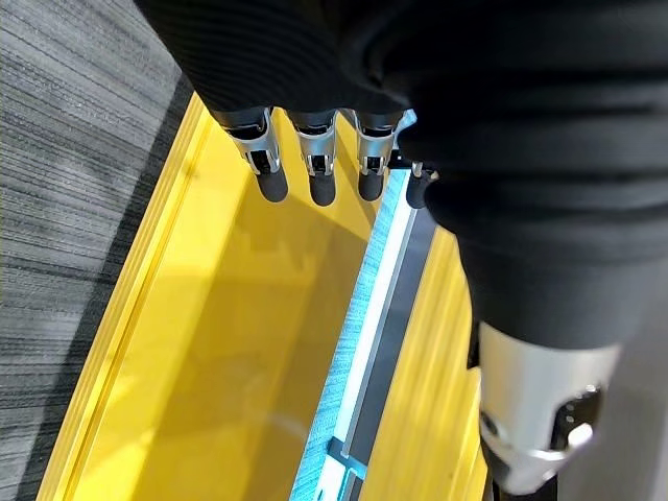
Estimate how far from the lens point <1, 359> is. A rough figure will do. Spell it out.

Forty-one centimetres

So how much further back is point <344, 265> than point <112, 163>, then? A rough figure will do. Spell it out.

Seventeen centimetres

Point <194, 194> or point <218, 455>, which one's closer?

Point <194, 194>

is point <13, 100> closer than 76 centimetres to the camera

Yes

Tell me how far into the scene point <503, 443> sits, measured from the camera. A rough figure will do. Spell it out.

Seven centimetres

Distance between point <112, 163> and point <503, 443> please
A rough figure will do. Spell it out.

Fifty-nine centimetres

From point <13, 100>, how far is point <344, 265>? A rough figure will do. Spell it out.

Fifty-two centimetres

